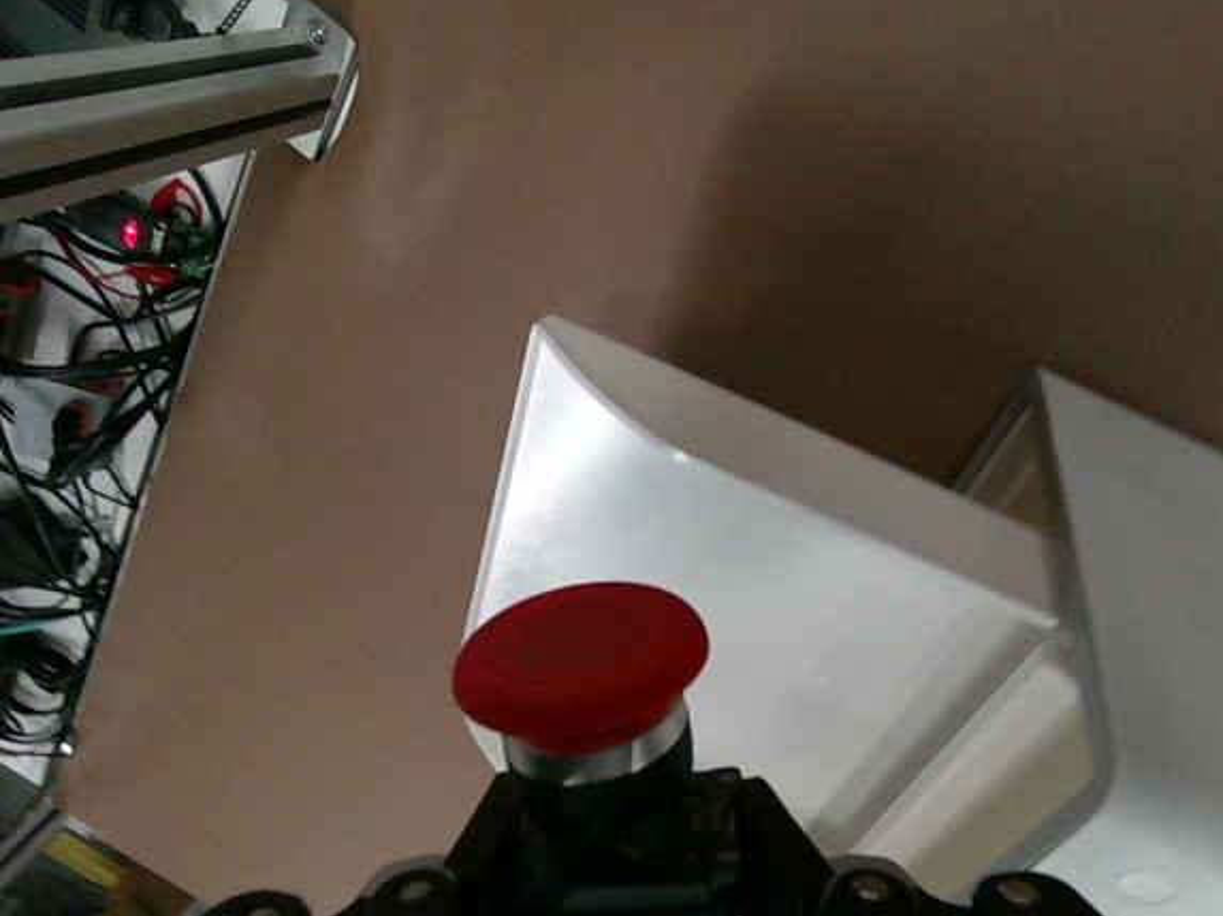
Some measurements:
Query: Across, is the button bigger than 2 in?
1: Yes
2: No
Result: 2
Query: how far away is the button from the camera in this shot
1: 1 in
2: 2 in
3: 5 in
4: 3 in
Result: 3
